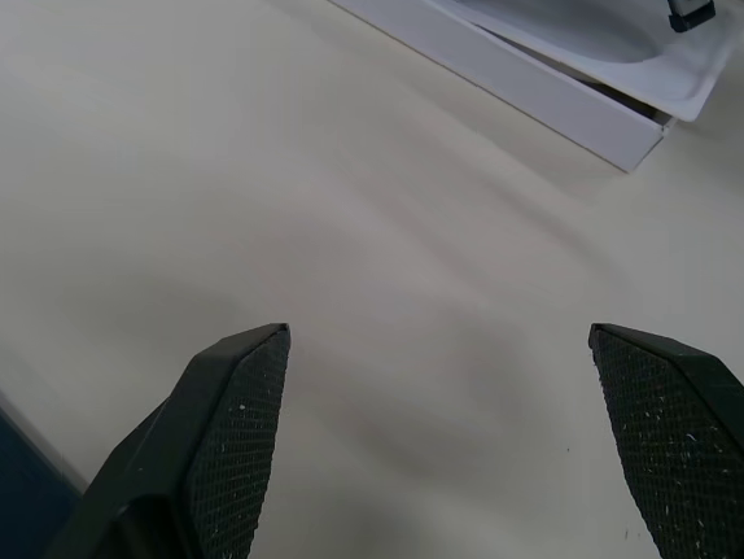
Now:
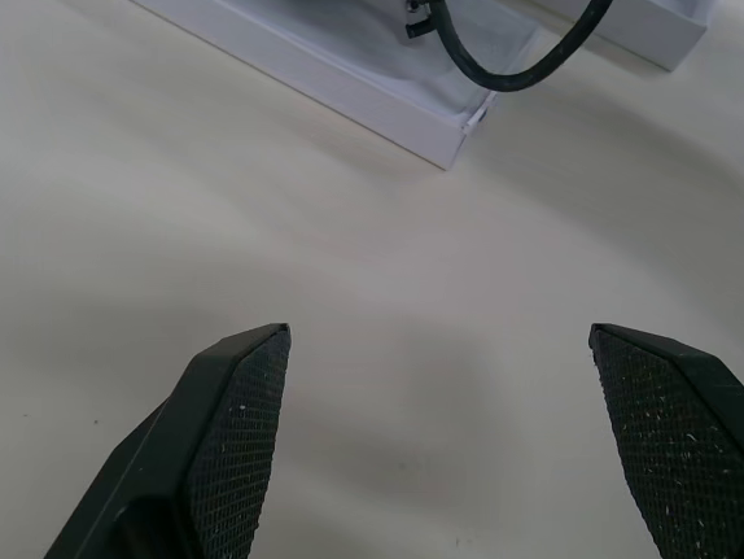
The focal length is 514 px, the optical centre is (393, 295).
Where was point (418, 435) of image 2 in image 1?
[546, 393]
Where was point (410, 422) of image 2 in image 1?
[538, 380]
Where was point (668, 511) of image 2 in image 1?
on the gripper
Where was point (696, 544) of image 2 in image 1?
on the gripper
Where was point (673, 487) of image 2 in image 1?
on the gripper
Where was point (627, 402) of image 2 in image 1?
on the gripper
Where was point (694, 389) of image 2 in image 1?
on the gripper
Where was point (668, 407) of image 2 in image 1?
on the gripper
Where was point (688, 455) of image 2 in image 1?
on the gripper
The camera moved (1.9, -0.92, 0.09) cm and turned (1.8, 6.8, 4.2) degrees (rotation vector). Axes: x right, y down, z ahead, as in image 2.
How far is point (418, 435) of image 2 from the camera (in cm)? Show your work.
Same point in image 1: (546, 393)
Lens distortion: small
With the camera's turn undone = (546, 393) rotated by (-1.8, -6.8, -4.2) degrees = (489, 398)
Parallax in x = 489 - 418 = 71 px
Pixels from centre = 489 - 393 = 96 px
Depth = (focal length × move right - pixels from centre × move ahead) / parallax = (514 × 1.9 - 96 × 0.09) / 71 = (976.6 - 8.64) / 71 = 967.96 / 71 = 13.6 cm
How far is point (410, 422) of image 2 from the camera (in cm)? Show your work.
Same point in image 1: (538, 380)
Lens distortion: small
With the camera's turn undone = (538, 380) rotated by (-1.8, -6.8, -4.2) degrees = (481, 386)
Parallax in x = 481 - 410 = 71 px
Pixels from centre = 481 - 393 = 88 px
Depth = (focal length × move right - pixels from centre × move ahead) / parallax = (514 × 1.9 - 88 × 0.09) / 71 = (976.6 - 7.92) / 71 = 968.68 / 71 = 13.6 cm
